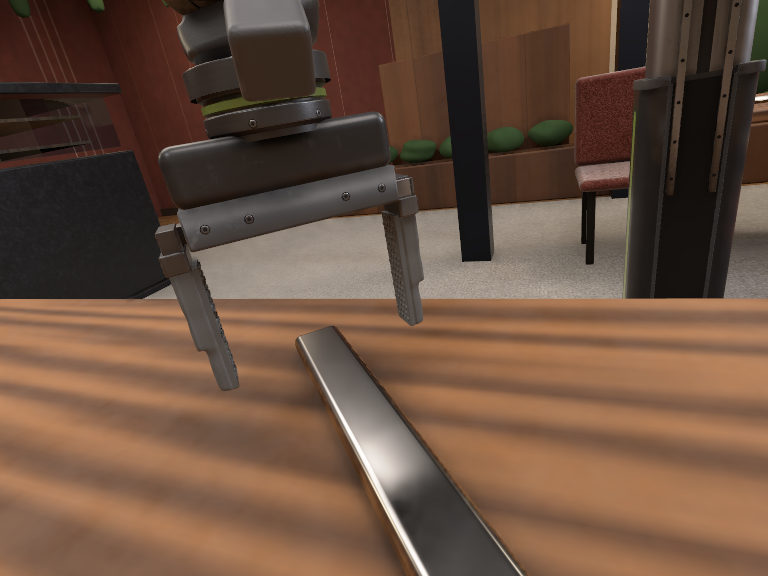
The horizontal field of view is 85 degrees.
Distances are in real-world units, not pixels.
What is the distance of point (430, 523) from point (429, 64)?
14.235ft

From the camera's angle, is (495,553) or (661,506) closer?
(495,553)

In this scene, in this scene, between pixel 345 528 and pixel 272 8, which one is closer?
pixel 272 8

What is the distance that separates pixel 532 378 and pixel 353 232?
3.60 m

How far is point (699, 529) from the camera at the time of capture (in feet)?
0.58

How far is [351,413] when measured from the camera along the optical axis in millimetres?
256

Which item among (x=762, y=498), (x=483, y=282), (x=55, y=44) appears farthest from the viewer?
(x=55, y=44)

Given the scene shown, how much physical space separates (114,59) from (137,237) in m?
4.81

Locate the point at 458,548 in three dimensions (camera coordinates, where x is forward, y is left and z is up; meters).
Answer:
(0.168, -0.030, -0.104)

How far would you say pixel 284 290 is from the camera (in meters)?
2.69

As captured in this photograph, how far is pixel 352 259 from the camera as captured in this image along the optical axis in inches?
121.09

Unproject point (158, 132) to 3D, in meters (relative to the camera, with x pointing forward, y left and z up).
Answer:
(6.368, 3.414, 2.354)

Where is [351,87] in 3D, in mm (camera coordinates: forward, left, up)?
(5144, 397, 2452)

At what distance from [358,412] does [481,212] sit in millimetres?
2376

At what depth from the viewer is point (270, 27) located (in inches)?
4.70

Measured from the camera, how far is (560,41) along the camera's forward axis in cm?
351.0

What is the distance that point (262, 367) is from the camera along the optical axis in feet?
1.18

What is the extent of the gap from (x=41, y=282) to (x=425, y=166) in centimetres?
311.8

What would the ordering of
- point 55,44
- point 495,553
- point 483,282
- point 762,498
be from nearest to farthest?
point 495,553 → point 762,498 → point 483,282 → point 55,44

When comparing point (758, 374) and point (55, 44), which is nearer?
point (758, 374)

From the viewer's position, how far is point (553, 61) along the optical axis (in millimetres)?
3582

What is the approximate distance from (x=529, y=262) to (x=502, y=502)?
2419mm

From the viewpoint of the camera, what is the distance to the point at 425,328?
1.243ft
